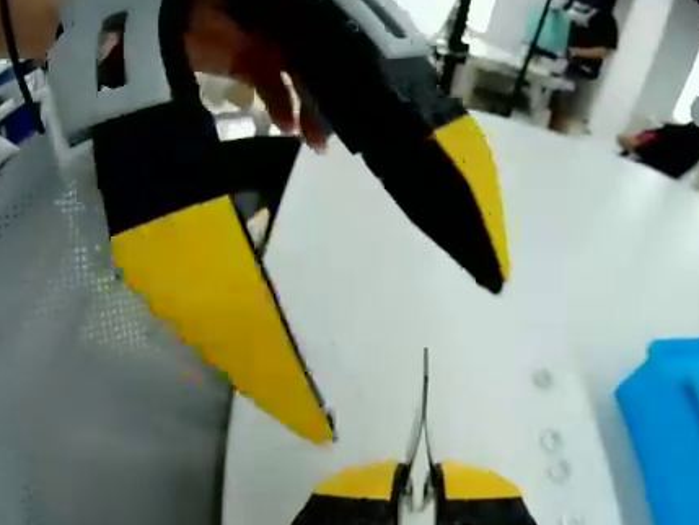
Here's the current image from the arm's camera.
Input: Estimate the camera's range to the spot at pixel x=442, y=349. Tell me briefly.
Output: Close to 21.0cm.
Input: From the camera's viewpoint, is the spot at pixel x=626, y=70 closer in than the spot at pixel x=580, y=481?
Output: no
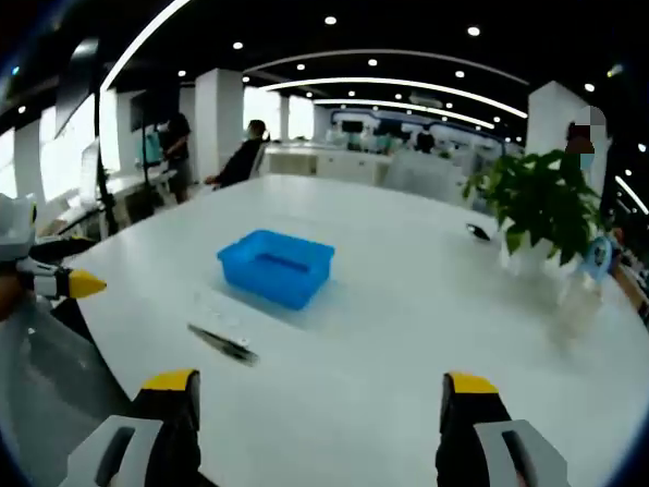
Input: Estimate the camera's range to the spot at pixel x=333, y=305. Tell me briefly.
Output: Close to 34.1cm.
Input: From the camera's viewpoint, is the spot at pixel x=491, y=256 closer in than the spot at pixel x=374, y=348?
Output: no
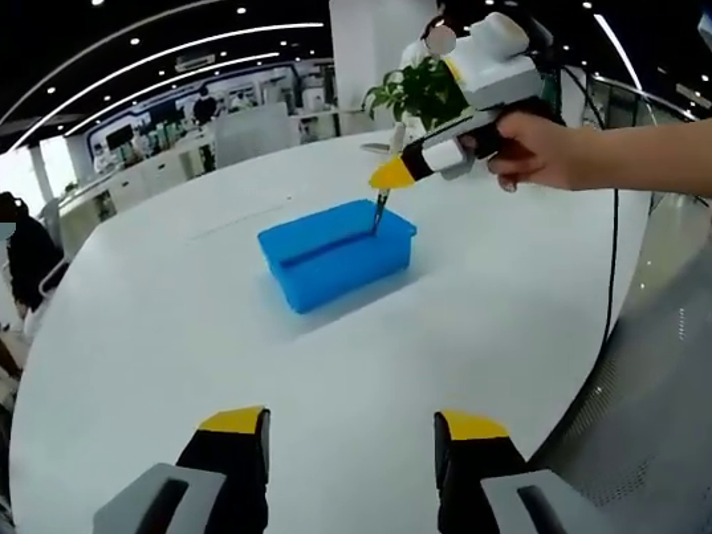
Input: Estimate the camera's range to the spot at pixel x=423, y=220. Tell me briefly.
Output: Close to 45.2cm.
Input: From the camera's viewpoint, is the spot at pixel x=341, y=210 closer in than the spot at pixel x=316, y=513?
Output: no
